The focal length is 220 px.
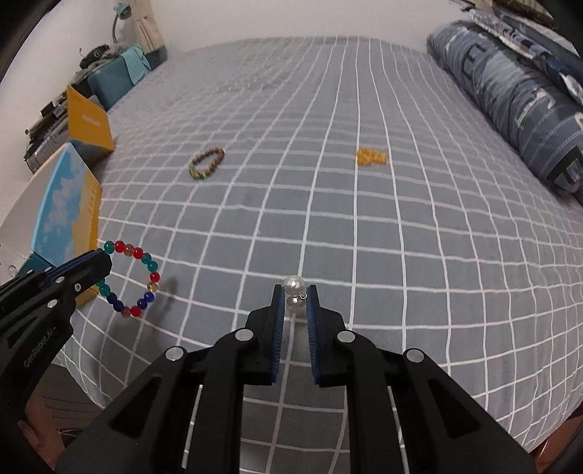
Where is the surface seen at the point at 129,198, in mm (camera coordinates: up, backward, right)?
(59, -269, -256)

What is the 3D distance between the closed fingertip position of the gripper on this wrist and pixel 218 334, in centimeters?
9.3

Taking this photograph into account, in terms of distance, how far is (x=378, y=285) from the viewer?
0.188 metres

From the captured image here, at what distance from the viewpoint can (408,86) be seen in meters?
0.502

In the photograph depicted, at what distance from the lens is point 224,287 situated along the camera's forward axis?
0.194m

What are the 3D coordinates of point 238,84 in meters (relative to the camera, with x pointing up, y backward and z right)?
(0.448, -0.527, -0.171)

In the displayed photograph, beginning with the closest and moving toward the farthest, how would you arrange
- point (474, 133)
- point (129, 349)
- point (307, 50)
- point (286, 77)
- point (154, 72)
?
point (129, 349) → point (474, 133) → point (286, 77) → point (307, 50) → point (154, 72)

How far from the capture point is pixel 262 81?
1.702 ft

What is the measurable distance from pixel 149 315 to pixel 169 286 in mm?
39

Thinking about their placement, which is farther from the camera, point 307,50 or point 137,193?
point 307,50

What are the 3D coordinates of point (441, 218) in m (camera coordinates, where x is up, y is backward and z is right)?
(0.023, -0.224, 0.169)

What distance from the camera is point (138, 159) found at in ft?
1.087

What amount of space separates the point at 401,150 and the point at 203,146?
12.60 inches

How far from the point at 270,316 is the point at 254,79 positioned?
682mm

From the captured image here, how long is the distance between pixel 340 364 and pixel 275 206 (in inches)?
7.75

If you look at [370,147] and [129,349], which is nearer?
[129,349]

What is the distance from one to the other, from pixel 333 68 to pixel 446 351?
2.567 ft

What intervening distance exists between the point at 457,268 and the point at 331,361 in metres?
0.200

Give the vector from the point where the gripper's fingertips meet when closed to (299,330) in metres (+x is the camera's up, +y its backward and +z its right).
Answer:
(-0.039, -0.042, 0.001)

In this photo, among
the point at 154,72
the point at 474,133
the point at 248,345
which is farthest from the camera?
the point at 154,72

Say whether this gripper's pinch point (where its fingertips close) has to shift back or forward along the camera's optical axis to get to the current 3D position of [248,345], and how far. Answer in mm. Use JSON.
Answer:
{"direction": "back", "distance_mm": 60}

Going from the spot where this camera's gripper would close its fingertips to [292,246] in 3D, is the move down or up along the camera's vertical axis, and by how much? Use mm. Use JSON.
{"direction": "up", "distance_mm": 28}

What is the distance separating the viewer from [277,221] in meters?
0.230

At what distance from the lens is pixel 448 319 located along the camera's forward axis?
164 mm

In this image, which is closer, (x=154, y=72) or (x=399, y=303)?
(x=399, y=303)

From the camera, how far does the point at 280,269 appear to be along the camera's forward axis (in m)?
0.202

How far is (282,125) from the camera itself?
35.2 cm
